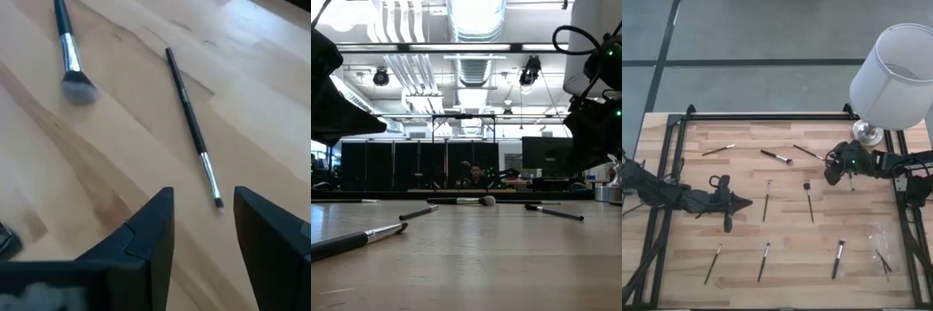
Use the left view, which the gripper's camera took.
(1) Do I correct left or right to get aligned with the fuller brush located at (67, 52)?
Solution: Left.
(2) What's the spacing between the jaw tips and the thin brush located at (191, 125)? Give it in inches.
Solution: ~3.8 inches.
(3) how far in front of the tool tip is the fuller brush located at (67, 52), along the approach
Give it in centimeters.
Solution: ~15.0 centimeters.
